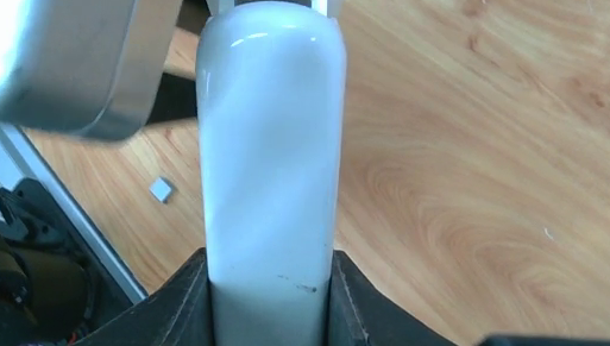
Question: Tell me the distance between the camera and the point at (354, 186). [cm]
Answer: 31.5 cm or so.

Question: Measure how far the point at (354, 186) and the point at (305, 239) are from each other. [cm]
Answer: Around 20.6 cm.

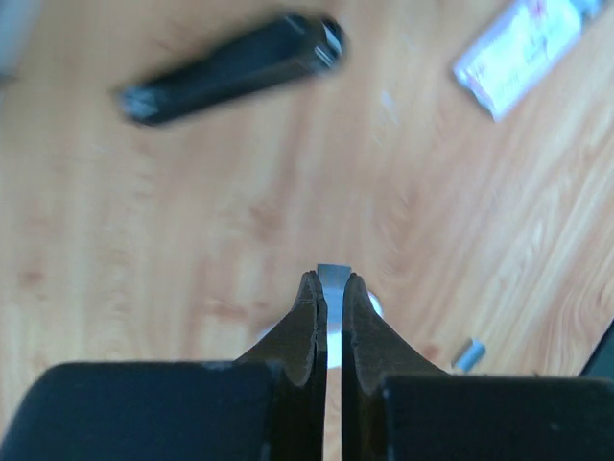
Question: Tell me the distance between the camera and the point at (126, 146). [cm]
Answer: 32.6 cm or so.

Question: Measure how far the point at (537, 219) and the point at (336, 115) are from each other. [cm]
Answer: Around 15.8 cm.

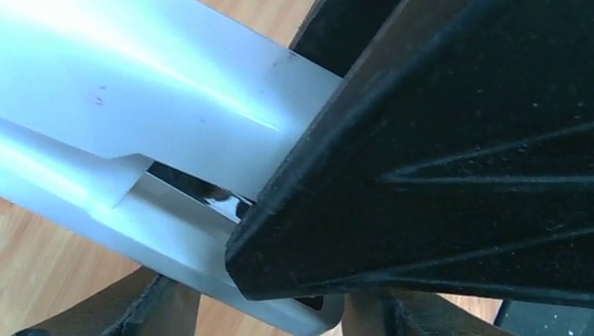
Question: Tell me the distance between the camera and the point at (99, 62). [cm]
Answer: 6.9 cm or so.

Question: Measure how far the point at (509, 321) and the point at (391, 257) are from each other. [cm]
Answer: Around 25.5 cm.

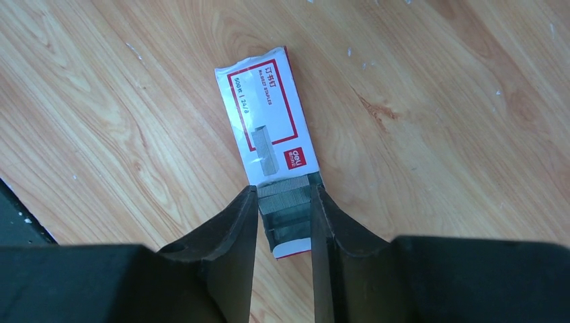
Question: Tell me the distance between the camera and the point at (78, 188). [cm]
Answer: 17.6 cm or so.

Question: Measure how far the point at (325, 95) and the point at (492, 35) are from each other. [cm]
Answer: Around 9.2 cm.

